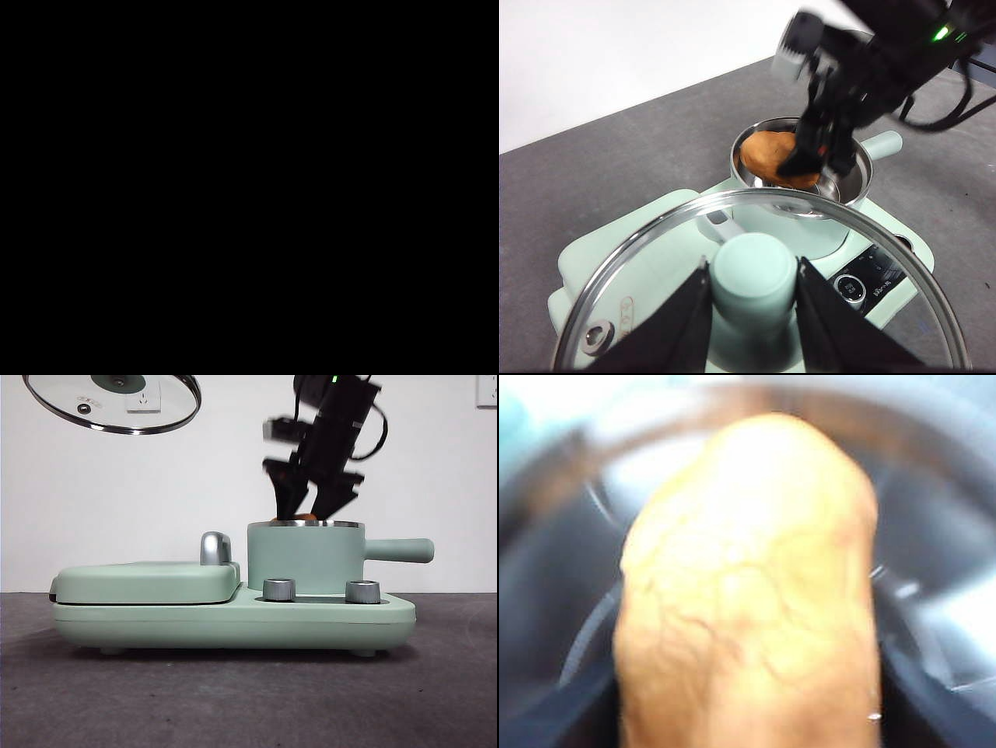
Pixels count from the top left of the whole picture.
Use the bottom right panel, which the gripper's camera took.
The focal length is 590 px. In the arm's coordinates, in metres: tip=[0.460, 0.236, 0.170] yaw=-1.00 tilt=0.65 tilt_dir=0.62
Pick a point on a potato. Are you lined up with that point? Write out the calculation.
Potato: at (746, 645)
Spot straight below the gripper: (755, 666)
Offset right in the image ≈ 0.000 m
Offset up in the image ≈ 0.001 m
Image right, in the arm's axes = (cos(yaw), sin(yaw)) = (cos(-1.00), sin(-1.00)) = (0.540, -0.841)
Image up, in the arm's axes = (-sin(yaw), cos(yaw)) = (0.841, 0.540)
Move = offset right × image right + offset up × image up = 0.000 × (0.540, -0.841) + 0.001 × (0.841, 0.540) = (0.001, 0.001) m
New position = tip + move = (0.460, 0.236) + (0.001, 0.001) = (0.461, 0.237) m
Distance to move = √(0.001² + 0.001²) = 0.001 m
Lined up (within 0.02 m)? 0.001 < 0.02, so yes
